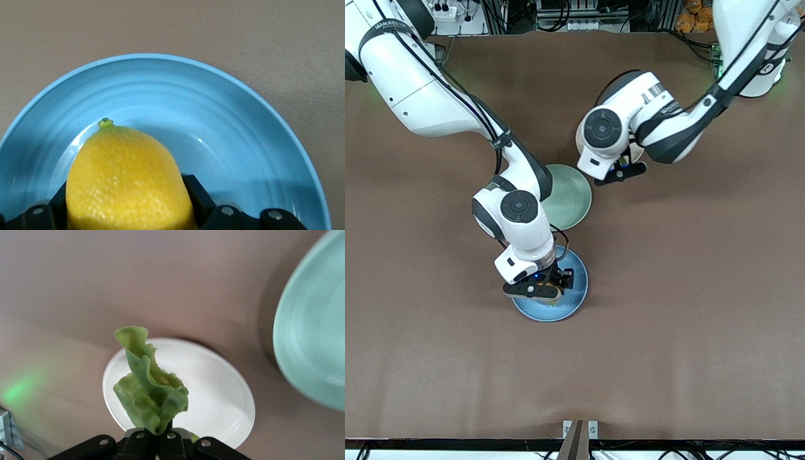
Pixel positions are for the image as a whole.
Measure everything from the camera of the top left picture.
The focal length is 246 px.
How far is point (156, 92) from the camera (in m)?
0.155
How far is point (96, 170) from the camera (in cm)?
11.0
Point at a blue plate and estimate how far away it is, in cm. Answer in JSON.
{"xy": [200, 102], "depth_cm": 15.1}
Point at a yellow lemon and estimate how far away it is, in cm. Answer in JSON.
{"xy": [127, 183], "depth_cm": 10.4}
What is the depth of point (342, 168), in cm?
14.4
